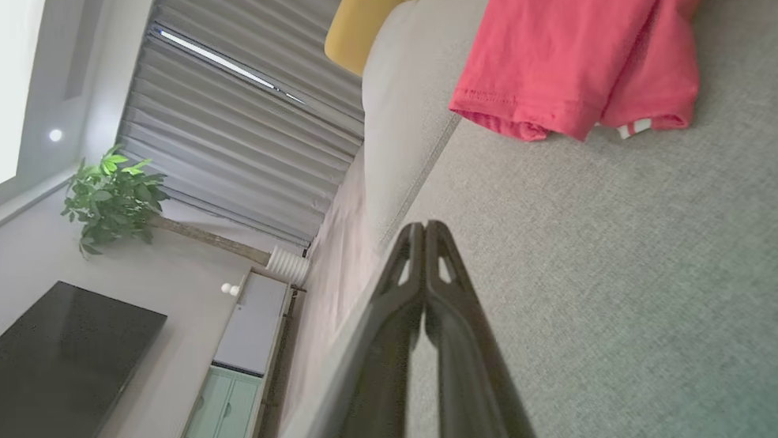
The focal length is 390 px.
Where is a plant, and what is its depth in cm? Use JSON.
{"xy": [113, 204], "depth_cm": 291.0}
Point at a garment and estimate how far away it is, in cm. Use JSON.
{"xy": [583, 59], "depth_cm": 18.4}
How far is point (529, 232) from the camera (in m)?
0.220
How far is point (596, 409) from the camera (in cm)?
14.9
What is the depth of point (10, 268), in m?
2.440
